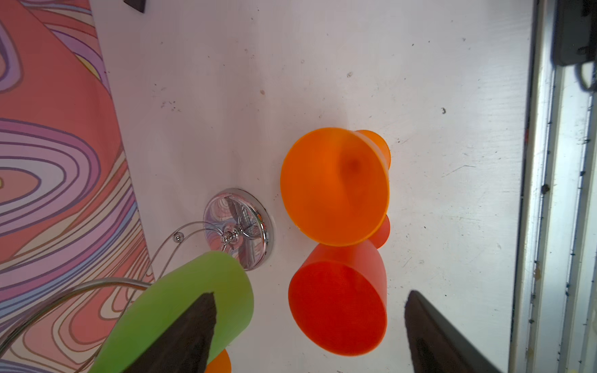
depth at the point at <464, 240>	29 centimeters
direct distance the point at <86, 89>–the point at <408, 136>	65 centimeters
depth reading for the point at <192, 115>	42 centimeters
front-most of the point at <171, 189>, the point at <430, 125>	The point at <430, 125>
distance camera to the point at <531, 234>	25 centimeters
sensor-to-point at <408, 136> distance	28 centimeters
